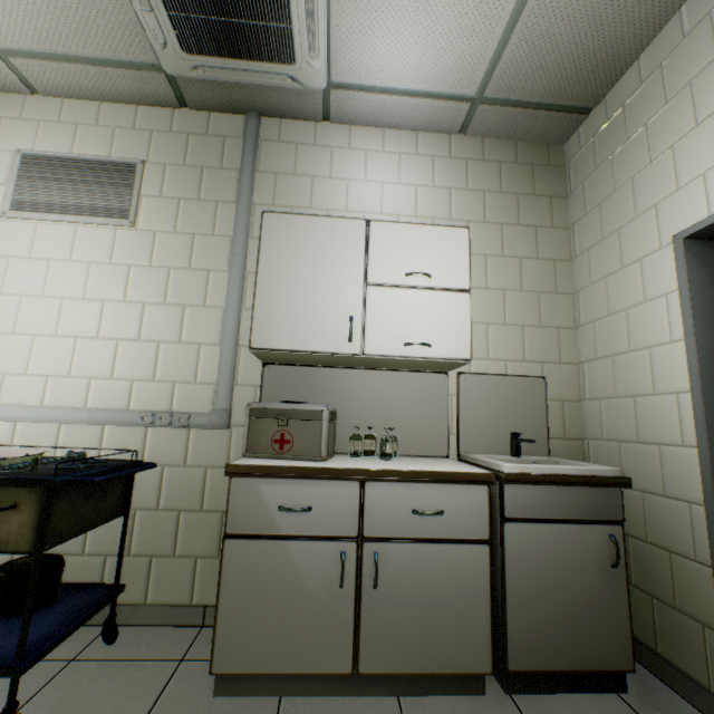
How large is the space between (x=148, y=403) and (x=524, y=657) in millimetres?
2350

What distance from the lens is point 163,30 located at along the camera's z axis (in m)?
1.96

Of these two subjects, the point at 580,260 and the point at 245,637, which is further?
the point at 580,260

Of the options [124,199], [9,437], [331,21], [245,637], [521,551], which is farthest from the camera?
[124,199]

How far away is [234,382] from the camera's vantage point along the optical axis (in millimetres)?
2244

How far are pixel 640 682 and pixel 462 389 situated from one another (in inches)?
63.4

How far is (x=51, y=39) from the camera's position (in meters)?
2.10

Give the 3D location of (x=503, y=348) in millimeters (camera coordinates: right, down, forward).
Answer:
(990, -56, 2408)

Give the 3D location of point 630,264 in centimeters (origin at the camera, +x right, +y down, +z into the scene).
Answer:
(156, -52, 204)

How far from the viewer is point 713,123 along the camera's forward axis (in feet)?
5.31

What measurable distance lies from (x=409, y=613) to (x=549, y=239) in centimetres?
250

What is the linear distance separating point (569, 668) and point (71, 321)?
10.6 feet

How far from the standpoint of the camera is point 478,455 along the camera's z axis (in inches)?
82.6

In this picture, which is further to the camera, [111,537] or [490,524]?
[111,537]

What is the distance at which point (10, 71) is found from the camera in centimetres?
231

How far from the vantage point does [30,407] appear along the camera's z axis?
210 cm

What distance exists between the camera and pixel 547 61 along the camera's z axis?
2.11 metres

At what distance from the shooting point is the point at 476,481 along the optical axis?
1.62m

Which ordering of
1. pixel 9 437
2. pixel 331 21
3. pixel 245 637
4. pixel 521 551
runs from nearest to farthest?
1. pixel 245 637
2. pixel 521 551
3. pixel 331 21
4. pixel 9 437

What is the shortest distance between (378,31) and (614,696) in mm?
3497

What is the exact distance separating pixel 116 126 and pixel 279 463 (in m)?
2.61

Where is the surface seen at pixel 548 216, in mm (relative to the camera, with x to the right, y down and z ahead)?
(1395, -1021, 2604)

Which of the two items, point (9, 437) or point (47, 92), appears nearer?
point (9, 437)
